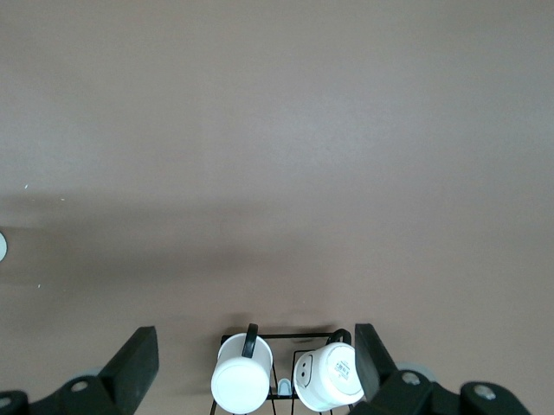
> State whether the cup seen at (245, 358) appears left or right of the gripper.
left
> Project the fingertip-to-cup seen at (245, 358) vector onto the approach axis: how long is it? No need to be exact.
0.31 m
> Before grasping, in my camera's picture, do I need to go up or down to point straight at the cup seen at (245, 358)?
down
